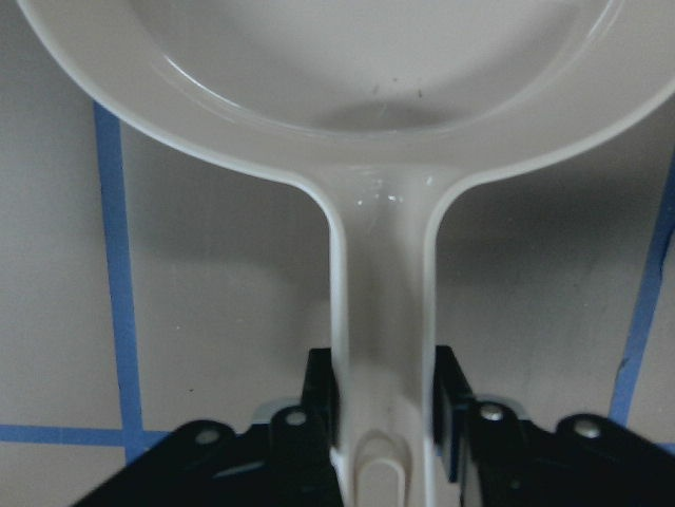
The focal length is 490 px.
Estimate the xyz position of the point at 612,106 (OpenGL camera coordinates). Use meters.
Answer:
(0.086, 0.047, -0.159)

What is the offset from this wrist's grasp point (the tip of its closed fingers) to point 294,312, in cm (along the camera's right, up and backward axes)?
(-3.5, 1.2, -6.4)

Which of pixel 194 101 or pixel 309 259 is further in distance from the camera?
pixel 309 259

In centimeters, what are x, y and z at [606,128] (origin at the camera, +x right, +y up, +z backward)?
(8.0, 3.8, -15.0)

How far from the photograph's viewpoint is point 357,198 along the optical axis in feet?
0.499

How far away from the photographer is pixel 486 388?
23.7cm

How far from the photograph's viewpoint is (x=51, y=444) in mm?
239

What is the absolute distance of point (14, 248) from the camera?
8.30 inches

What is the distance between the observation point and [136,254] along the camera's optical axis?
21.3cm

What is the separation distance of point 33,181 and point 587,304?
24.8cm

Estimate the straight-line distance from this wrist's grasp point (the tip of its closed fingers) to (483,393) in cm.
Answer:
10.0

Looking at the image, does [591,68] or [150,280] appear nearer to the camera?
[591,68]

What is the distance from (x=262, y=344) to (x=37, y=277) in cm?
10.2

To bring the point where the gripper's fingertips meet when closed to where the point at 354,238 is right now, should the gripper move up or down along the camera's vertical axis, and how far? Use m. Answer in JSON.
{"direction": "up", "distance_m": 0.043}

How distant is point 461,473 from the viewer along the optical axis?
4.53 inches

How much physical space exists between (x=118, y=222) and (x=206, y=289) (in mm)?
46

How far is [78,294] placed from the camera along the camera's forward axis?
0.218 m

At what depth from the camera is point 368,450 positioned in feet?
0.485

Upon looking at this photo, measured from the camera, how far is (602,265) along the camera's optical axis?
0.221 m

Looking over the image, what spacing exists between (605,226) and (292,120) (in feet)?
0.468

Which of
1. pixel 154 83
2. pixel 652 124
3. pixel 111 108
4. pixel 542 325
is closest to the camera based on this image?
pixel 111 108

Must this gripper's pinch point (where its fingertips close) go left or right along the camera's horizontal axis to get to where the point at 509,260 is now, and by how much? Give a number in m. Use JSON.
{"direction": "right", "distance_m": 0.061}

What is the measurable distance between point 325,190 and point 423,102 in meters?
0.075

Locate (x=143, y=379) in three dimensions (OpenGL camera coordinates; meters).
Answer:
(-0.095, -0.059, -0.230)

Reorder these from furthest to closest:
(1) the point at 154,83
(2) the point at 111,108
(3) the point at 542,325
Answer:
(3) the point at 542,325 → (1) the point at 154,83 → (2) the point at 111,108

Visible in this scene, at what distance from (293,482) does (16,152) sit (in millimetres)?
189

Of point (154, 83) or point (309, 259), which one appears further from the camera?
point (309, 259)
